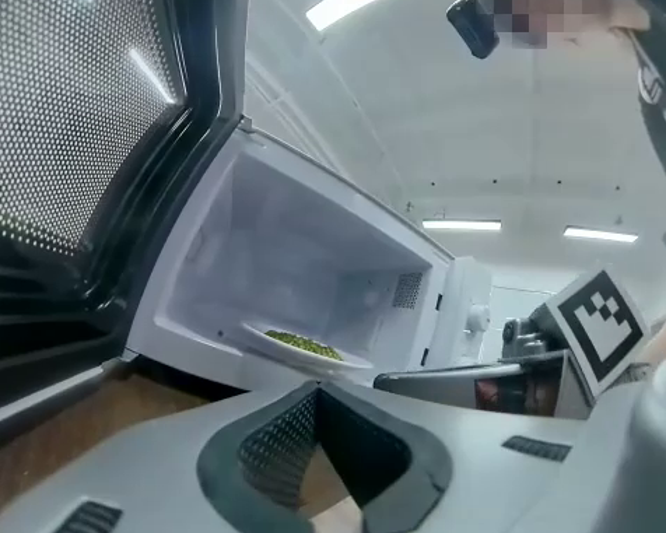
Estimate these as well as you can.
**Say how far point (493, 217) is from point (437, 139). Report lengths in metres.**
1.98

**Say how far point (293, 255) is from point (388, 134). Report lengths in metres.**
3.30

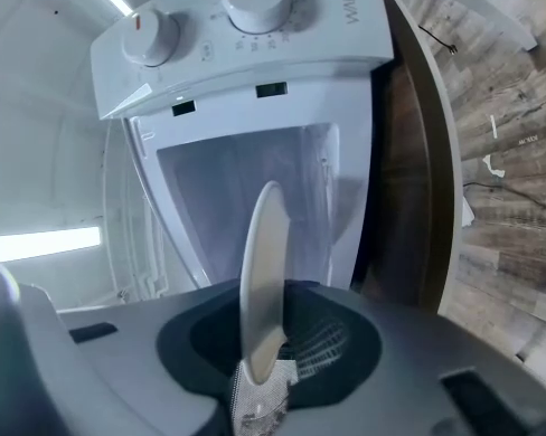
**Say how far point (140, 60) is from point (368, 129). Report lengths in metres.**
0.18

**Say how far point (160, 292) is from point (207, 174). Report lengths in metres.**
2.71

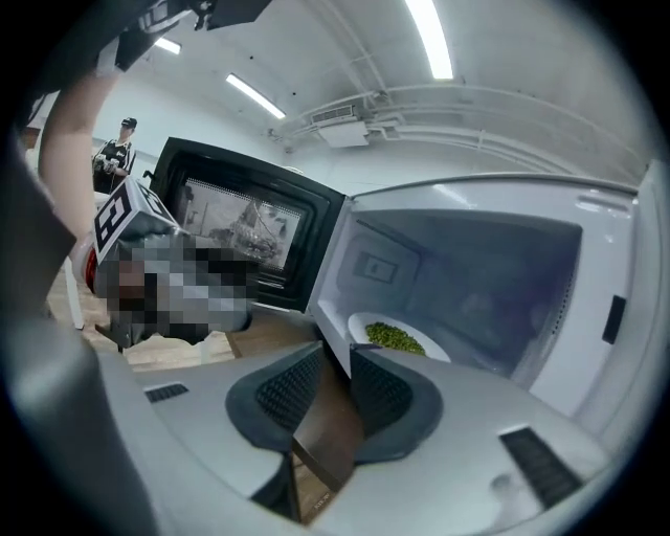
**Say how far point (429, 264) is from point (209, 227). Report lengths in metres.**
0.48

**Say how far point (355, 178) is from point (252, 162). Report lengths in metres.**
2.86

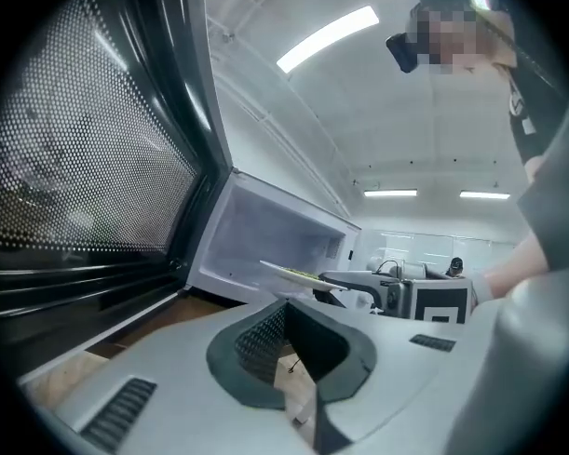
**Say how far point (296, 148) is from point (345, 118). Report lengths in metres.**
1.28

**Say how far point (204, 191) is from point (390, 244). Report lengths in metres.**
4.25

